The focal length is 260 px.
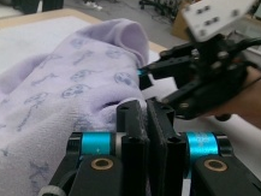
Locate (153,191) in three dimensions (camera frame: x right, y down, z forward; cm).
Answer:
(0.8, 3.3, 8.9)

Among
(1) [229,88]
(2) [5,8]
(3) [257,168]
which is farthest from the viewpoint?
(2) [5,8]

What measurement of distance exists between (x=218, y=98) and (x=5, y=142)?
8.39 inches

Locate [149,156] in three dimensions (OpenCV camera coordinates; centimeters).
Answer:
(0.7, 2.1, 9.3)

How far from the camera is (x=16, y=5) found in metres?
2.222

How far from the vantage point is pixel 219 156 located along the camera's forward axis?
0.076 metres

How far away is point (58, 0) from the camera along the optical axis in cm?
139.5

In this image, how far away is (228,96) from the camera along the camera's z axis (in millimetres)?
276

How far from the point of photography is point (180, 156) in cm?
7.9

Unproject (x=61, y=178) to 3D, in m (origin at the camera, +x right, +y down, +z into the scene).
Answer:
(-0.019, 0.022, 0.070)

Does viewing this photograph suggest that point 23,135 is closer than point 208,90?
Yes

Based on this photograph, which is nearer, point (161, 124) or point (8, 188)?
point (161, 124)

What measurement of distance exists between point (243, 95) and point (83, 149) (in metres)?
0.247

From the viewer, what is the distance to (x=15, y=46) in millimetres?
393

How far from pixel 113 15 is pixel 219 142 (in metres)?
2.973

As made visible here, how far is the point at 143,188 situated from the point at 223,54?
0.222 metres

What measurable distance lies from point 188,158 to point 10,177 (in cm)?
8.5

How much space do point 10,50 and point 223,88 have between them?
0.299 meters

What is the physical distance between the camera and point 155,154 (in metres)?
0.086

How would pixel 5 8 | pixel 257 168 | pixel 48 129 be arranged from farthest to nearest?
pixel 5 8 > pixel 257 168 > pixel 48 129

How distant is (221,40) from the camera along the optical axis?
0.273 meters

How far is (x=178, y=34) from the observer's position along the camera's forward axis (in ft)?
9.327

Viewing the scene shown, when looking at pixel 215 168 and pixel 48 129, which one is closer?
pixel 215 168
